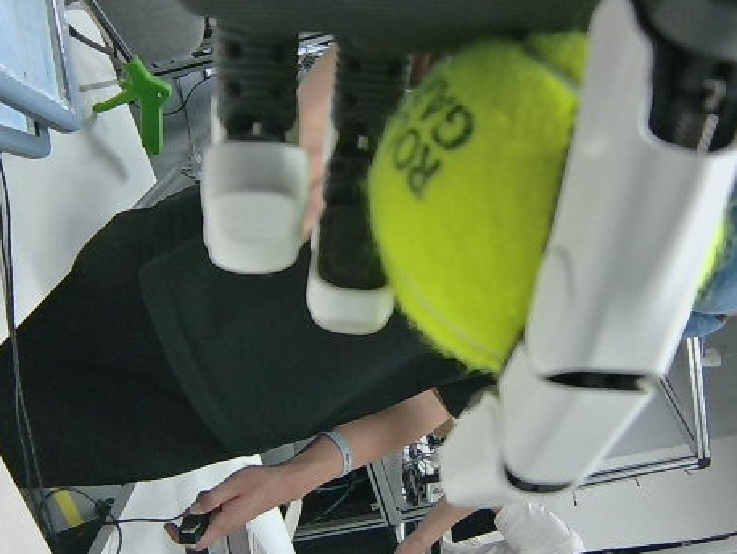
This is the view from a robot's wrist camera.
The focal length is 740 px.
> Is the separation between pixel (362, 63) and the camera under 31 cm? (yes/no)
Yes.
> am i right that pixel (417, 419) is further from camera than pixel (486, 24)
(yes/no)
Yes.
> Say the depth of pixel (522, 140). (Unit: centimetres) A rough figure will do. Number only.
10
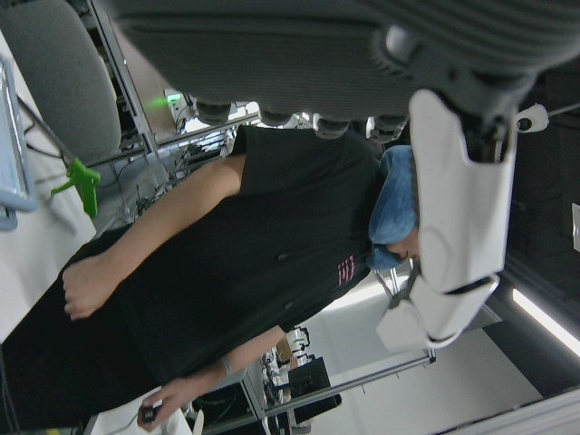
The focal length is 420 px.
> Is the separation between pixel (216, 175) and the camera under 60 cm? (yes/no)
No.
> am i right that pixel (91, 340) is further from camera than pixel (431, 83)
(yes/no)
Yes.
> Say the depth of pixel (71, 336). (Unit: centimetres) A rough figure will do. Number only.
90
